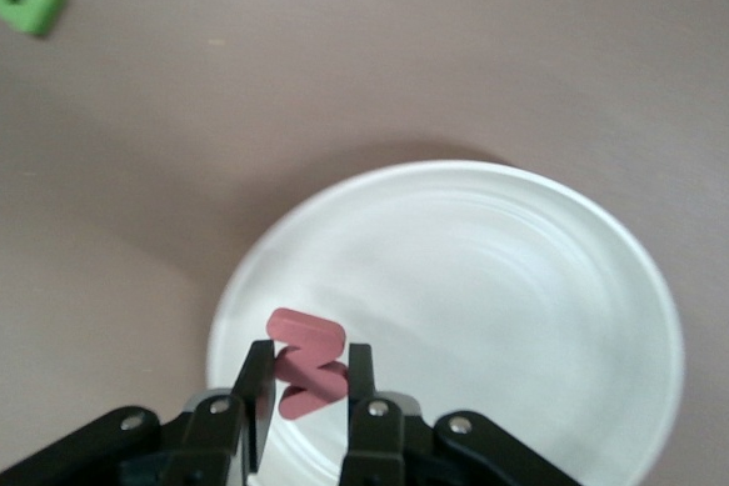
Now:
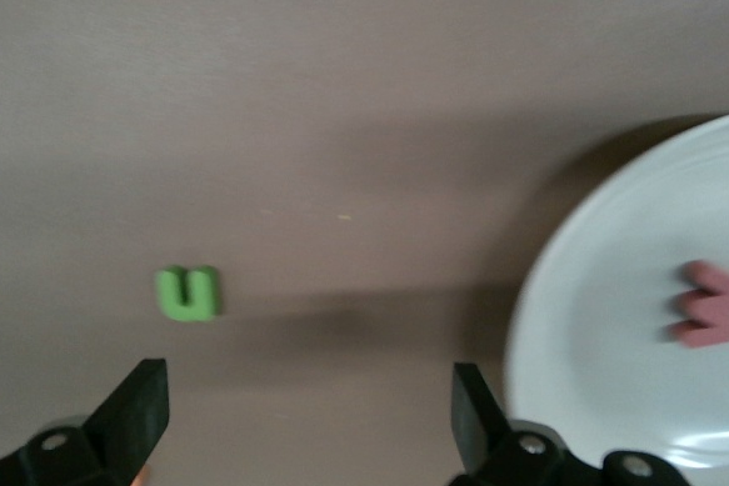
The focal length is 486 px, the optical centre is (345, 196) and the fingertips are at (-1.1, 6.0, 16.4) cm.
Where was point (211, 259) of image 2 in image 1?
out of view
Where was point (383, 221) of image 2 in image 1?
[245, 71]
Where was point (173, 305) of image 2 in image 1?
out of view
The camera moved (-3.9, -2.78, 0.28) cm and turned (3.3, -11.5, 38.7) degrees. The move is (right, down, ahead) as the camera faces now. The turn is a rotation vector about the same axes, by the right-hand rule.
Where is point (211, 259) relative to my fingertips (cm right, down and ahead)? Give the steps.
Same point in image 1: out of view, so can't triangulate
Estimated depth: about 21.6 cm
Right of the camera = (x - centre x) * depth / focal length = (211 - 345) * 21.6 / 486 = -6.0 cm
Down from the camera = (y - centre y) * depth / focal length = (259 - 196) * 21.6 / 486 = 2.8 cm
Offset = (right, down, depth) - fingertips = (-6.0, 2.8, 21.6) - (-1.1, 6.0, 16.4) = (-4.9, -3.2, 5.2) cm
Between the fingers? no
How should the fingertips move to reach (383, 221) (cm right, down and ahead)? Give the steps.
Same point in image 1: (245, 71)
Lens distortion: small
With the camera's turn undone = (245, 71) rotated by (-3.3, 11.5, -38.7) degrees = (293, 157)
Disparity in x = 293 - 383 = -90 px
Pixels from centre = 293 - 345 = -52 px
Depth = (focal length * move right - pixels from centre * move ahead) / disparity = (486 * (-3.9) - (-52) * 0.28) / (-90) = (-1895.4 - (-14.56)) / (-90) = -1880.84 / (-90) = 20.9 cm
Right of the camera = (x - centre x) * depth / focal length = (383 - 345) * 20.9 / 486 = 1.6 cm
Down from the camera = (y - centre y) * depth / focal length = (221 - 196) * 20.9 / 486 = 1.1 cm
Offset = (right, down, depth) - fingertips = (1.6, 1.1, 20.9) - (-1.1, 6.0, 16.4) = (2.7, -4.9, 4.5) cm
Between the fingers? no
